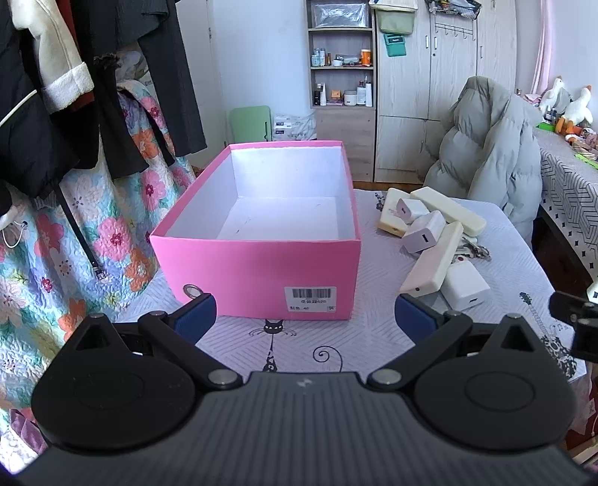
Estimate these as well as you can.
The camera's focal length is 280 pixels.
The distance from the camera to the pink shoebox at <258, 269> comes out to 24.9 centimeters.
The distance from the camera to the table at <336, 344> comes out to 26.3 centimeters.
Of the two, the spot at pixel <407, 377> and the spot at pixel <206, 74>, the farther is the spot at pixel <206, 74>.
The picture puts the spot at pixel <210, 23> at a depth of 180.2 centimeters.
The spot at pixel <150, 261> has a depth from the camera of 98.3 centimeters.
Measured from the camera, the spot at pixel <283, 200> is 51.7 centimeters away.
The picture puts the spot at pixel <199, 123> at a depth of 97.5 centimeters.
